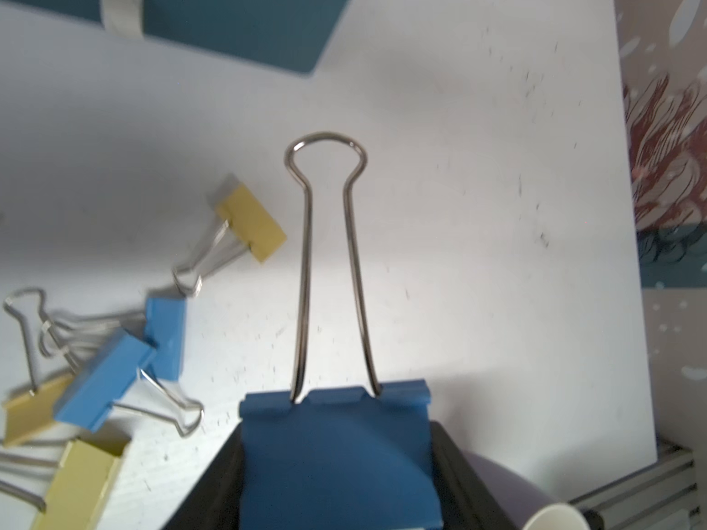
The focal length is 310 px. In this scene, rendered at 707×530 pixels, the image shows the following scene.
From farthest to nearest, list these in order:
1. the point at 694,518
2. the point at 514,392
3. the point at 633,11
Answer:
the point at 633,11, the point at 694,518, the point at 514,392

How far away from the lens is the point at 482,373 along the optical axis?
32.5cm

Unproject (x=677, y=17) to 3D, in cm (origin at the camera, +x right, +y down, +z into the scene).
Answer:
(47.4, -34.0, 46.5)

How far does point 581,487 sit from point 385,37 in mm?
514

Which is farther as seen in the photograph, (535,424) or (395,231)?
(535,424)

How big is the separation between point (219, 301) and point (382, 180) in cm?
17.3

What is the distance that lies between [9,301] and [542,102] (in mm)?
534

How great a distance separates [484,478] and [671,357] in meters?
0.461

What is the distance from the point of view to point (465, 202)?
330 millimetres

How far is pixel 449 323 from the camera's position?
31.2 cm

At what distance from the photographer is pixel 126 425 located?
0.200m

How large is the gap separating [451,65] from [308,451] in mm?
372

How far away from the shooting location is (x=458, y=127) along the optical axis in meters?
0.332

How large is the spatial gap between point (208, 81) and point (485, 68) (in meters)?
0.299

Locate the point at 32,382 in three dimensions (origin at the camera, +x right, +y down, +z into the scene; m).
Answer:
(-0.195, 0.067, 0.179)

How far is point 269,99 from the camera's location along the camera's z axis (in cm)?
25.1

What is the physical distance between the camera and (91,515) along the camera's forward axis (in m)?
0.171

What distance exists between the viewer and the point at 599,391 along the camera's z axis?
1.305 ft

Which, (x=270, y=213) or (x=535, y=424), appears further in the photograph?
(x=535, y=424)

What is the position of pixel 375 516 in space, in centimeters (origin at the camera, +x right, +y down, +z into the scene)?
(0.5, 5.8, 7.8)

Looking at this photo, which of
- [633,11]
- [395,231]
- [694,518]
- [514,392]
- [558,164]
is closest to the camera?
[395,231]

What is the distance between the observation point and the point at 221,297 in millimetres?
228

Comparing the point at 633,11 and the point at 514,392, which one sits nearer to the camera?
the point at 514,392
